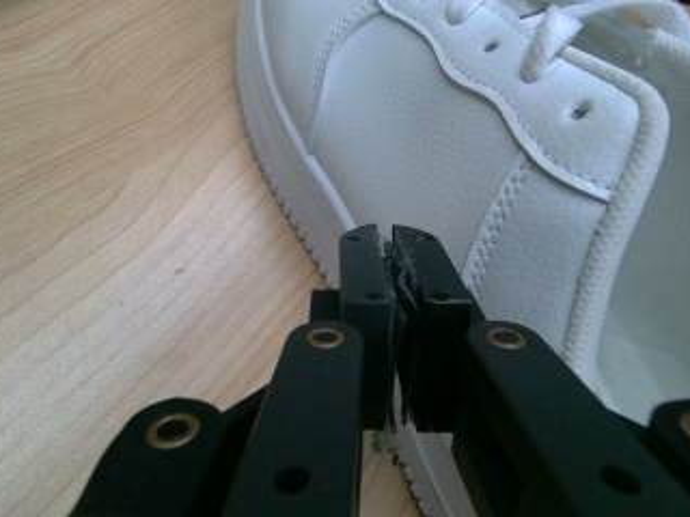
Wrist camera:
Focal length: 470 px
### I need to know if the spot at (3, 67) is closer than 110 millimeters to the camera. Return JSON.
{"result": false}

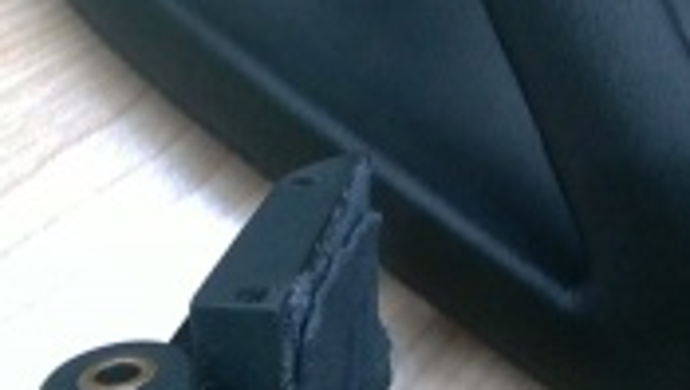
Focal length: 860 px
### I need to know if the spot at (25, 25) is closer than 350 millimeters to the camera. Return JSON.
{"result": true}

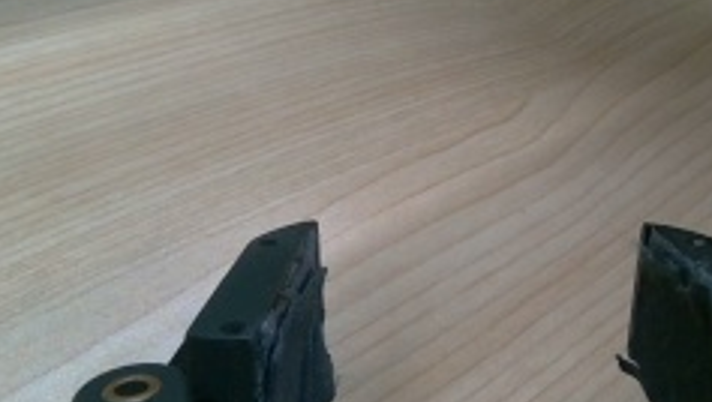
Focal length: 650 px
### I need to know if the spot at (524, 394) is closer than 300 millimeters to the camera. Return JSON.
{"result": true}

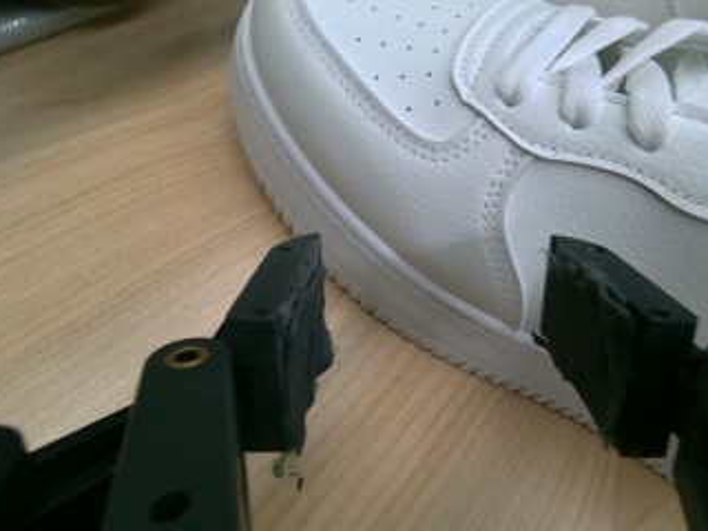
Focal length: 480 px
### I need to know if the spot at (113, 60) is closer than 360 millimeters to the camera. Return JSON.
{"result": true}

